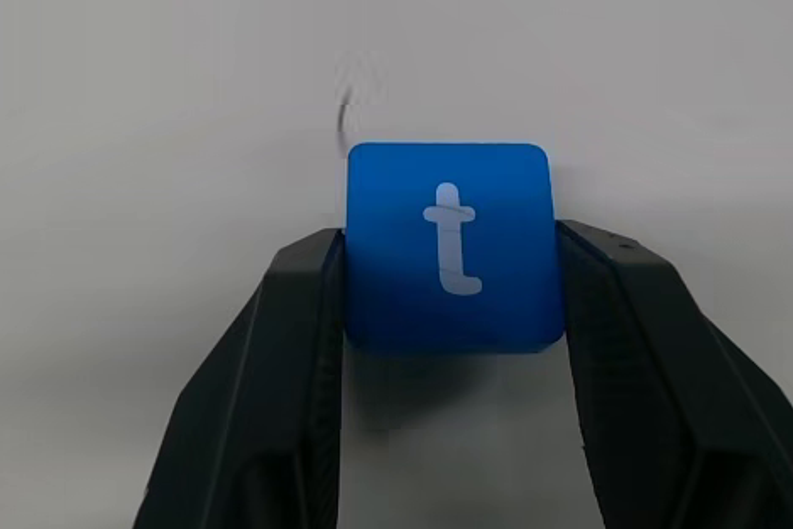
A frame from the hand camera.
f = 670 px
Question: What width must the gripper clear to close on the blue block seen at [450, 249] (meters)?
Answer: around 0.030 m

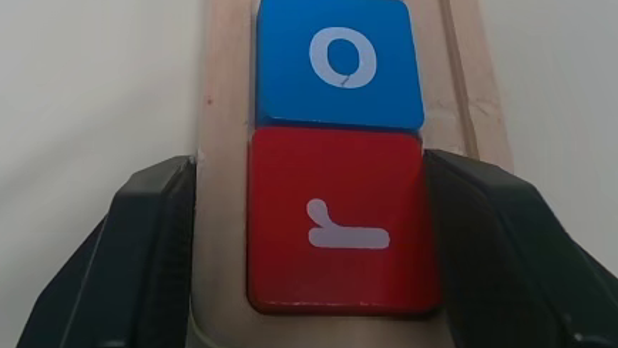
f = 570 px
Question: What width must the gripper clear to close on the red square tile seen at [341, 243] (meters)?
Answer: around 0.031 m

